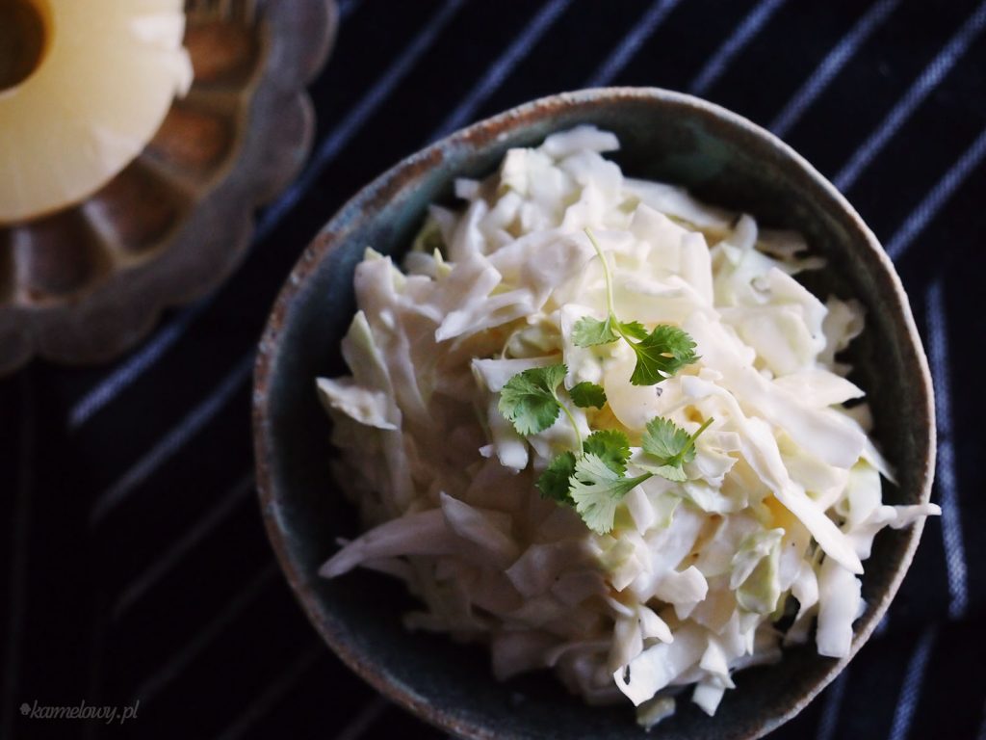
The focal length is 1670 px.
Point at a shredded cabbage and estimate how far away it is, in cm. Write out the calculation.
Pixel: (662, 536)
Endpoints: (367, 254), (850, 640)
Apparent span = sqrt((850 - 367)^2 + (640 - 254)^2) = 618 px
Real span: about 12.5 cm
Depth = focal length * real span / apparent span = 1670 * 12.5 / 618 = 33.8 cm
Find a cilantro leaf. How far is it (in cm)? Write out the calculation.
Pixel: (600, 491)
Endpoints: (598, 456), (601, 534)
Apparent span = sqrt((601 - 598)^2 + (534 - 456)^2) = 78 px
Real span: about 1.5 cm
Depth = focal length * real span / apparent span = 1670 * 1.5 / 78 = 32.1 cm
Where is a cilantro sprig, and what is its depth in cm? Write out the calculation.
Pixel: (605, 448)
Endpoints: (586, 525), (592, 235)
Apparent span = sqrt((592 - 586)^2 + (525 - 235)^2) = 290 px
Real span: about 5.5 cm
Depth = focal length * real span / apparent span = 1670 * 5.5 / 290 = 31.7 cm
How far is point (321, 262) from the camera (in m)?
0.355
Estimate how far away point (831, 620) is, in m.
0.333
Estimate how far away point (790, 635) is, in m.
0.348
